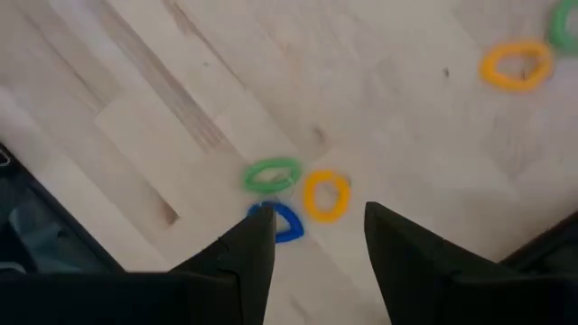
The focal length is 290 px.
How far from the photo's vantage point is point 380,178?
0.286 meters

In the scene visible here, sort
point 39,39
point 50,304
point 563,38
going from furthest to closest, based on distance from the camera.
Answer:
point 39,39
point 563,38
point 50,304

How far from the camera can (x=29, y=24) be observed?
27.9cm

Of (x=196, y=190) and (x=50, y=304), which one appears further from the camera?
(x=196, y=190)

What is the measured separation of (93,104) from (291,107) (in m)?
0.197

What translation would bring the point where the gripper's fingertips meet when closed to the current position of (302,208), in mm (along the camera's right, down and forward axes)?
(2, 26, 185)

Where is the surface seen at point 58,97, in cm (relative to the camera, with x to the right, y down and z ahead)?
(-23.2, -6.6, 28.9)

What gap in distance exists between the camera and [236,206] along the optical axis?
0.298m

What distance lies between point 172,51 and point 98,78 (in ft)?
0.263

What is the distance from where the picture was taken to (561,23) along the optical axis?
0.833 feet

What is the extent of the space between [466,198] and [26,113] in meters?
0.449

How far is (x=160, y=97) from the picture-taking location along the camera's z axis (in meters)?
0.284

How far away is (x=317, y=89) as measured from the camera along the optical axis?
275 mm

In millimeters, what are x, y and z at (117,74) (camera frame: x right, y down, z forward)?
(-168, -87, 282)

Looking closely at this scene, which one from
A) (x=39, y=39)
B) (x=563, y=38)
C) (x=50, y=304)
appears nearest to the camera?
(x=50, y=304)

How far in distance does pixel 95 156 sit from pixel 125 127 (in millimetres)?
46

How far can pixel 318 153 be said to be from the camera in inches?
11.22

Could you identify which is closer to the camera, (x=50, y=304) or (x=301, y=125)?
(x=50, y=304)

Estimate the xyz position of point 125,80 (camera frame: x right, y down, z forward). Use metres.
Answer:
(-0.160, -0.081, 0.283)

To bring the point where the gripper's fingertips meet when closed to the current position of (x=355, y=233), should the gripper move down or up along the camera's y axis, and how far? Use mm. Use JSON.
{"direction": "down", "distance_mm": 52}

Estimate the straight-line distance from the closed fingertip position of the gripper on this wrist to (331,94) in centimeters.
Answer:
18.8

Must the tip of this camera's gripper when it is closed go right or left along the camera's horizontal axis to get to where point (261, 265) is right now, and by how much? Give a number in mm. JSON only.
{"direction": "left", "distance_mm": 18}

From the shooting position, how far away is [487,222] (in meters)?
0.288

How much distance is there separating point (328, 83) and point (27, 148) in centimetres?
31.4

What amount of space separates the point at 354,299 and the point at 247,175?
174 millimetres

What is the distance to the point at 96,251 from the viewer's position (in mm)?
314
